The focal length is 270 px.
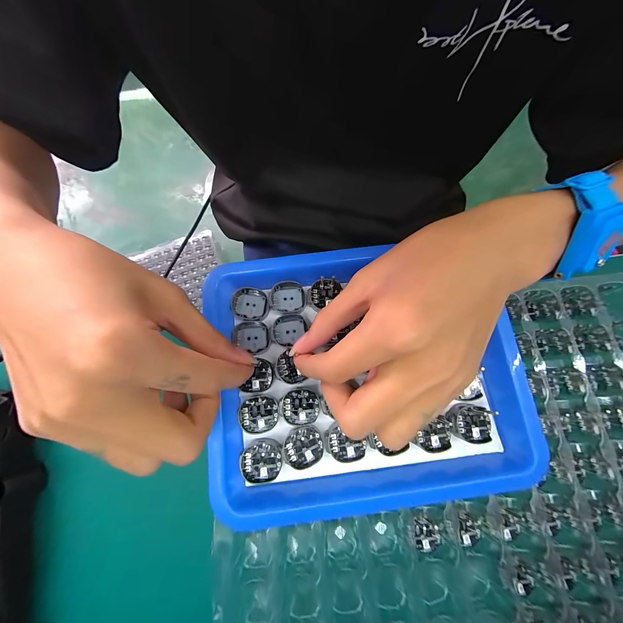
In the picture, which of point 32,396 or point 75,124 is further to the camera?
point 75,124

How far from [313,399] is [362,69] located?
0.271 metres

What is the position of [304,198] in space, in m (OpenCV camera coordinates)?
(-0.008, -0.127, 0.300)

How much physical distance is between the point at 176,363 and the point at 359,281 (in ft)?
0.344

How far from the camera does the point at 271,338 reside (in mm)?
205

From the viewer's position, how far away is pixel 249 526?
16.5cm

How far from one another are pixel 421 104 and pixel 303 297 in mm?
216

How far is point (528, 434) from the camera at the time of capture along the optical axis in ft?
0.579

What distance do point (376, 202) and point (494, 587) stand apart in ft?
1.141

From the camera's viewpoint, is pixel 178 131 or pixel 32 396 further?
pixel 178 131

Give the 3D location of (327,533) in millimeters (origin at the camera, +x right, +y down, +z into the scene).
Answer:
(12, 171, 206)

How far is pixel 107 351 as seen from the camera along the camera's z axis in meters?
0.098

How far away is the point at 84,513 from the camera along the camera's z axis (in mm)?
219

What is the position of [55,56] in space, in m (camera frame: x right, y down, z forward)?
(-0.168, -0.167, 0.175)

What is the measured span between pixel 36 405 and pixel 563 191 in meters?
0.272

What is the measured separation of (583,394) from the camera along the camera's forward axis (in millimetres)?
211

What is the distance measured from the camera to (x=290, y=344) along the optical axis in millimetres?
204

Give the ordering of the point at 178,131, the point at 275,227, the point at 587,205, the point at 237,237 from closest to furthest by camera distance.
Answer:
the point at 587,205, the point at 275,227, the point at 237,237, the point at 178,131

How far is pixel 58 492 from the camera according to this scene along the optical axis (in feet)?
0.696

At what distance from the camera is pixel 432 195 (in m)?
0.308

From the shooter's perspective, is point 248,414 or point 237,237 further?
point 237,237

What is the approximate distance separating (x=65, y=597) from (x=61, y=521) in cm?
4.9

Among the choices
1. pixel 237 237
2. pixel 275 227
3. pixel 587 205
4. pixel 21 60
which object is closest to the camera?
pixel 587 205
